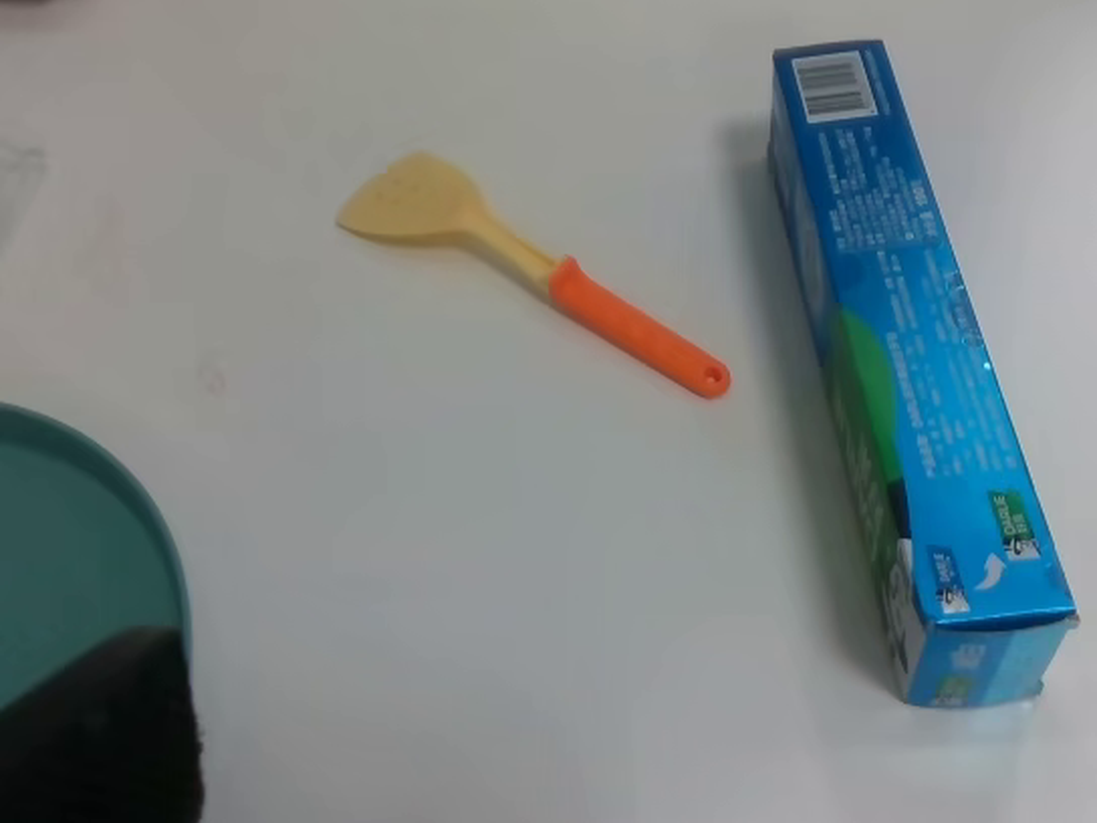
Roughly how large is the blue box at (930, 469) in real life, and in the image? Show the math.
True span ≈ 24.3 cm
Edges: (799, 49), (1003, 701)
Span in pixels = √((1003 − 799)² + (701 − 49)²) = 683 px
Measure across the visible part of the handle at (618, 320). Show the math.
True span ≈ 7.7 cm
Edges: (553, 275), (722, 393)
Span in pixels = √((722 − 553)² + (393 − 275)²) = 206 px
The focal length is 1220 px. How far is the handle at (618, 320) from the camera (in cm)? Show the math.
Depth = focal length × true span / span in pixels = 1220 × 7.7 / 206 = 45.6 cm
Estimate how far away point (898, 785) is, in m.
0.362
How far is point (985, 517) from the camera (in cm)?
34.8
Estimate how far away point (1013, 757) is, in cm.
36.7
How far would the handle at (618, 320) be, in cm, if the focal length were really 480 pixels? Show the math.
Depth = focal length × true span / span in pixels = 480 × 7.7 / 206 = 17.9 cm
